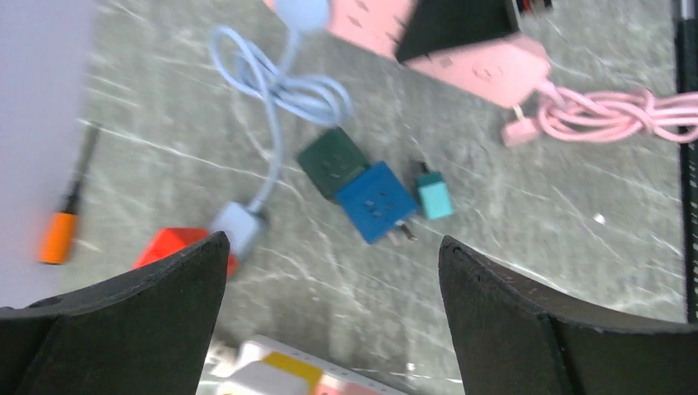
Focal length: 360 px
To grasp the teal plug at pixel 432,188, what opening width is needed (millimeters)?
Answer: Something like 28 millimeters.
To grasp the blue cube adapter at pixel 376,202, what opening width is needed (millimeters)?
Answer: Something like 57 millimeters.
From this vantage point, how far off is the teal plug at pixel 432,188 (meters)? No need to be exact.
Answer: Roughly 0.35 meters.
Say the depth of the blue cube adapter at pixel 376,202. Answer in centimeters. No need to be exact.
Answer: The depth is 34 centimeters.
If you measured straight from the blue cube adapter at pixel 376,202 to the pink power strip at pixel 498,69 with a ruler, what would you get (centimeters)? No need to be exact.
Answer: I'd say 15 centimeters.
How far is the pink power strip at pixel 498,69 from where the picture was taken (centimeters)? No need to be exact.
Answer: About 25 centimeters from the camera.
